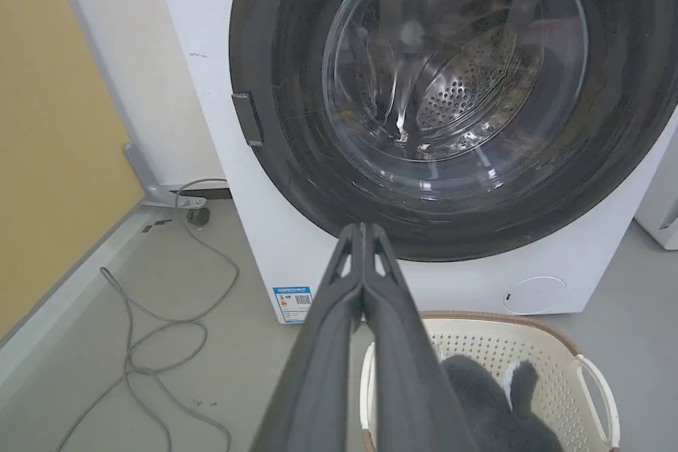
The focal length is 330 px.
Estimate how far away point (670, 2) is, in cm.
28.8
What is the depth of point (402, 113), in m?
0.450
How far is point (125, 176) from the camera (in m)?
0.953
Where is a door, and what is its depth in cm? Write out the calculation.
Location: (293, 162)
Edges: (240, 120), (667, 120)
Span in the image = 667 - 240 = 427 px
Real span ≈ 48.3 cm
Distance from the camera = focal length · real span / span in the image = 330 · 48.3 / 427 = 37.3 cm
